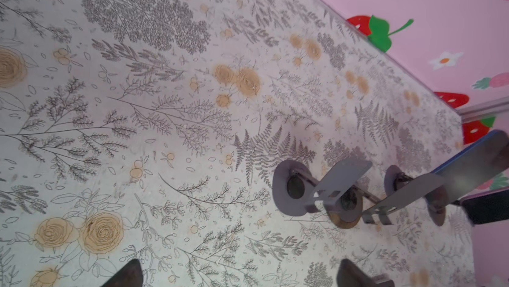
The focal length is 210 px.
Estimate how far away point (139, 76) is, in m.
0.257
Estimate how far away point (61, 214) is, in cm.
20.6
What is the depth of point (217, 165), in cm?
28.3
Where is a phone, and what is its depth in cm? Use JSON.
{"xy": [484, 159], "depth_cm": 34.7}
